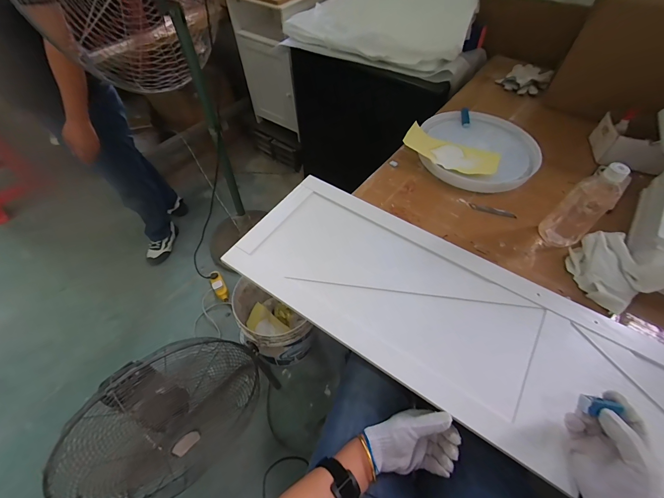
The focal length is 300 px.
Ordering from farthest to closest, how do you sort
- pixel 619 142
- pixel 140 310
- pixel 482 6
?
pixel 140 310, pixel 482 6, pixel 619 142

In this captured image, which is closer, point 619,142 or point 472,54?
point 619,142

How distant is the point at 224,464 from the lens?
1056 mm

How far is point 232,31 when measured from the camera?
1.715 m

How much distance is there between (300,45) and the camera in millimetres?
1330

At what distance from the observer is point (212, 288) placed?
4.926 ft

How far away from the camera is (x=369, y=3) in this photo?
4.142 feet

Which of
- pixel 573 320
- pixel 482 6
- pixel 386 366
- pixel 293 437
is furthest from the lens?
pixel 482 6

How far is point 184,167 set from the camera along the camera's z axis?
1909 mm

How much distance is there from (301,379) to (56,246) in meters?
1.815

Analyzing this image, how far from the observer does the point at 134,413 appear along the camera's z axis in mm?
818

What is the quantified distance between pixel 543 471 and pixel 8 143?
274.1cm

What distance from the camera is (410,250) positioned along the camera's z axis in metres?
0.640

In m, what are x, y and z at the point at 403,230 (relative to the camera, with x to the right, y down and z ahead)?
(0.152, -0.038, 0.644)

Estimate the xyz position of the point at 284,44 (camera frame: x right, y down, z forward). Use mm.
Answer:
(-213, -924, 1368)

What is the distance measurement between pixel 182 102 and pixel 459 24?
1731 millimetres

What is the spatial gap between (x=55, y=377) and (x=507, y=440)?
5.430 feet

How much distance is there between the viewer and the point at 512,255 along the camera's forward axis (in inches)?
25.18

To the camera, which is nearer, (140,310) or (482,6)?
(482,6)

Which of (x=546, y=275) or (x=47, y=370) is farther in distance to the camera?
(x=47, y=370)

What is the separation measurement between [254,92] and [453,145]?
1585mm

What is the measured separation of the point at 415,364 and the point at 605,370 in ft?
1.012

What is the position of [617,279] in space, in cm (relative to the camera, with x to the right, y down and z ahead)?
(53.4, 5.7, 56.6)
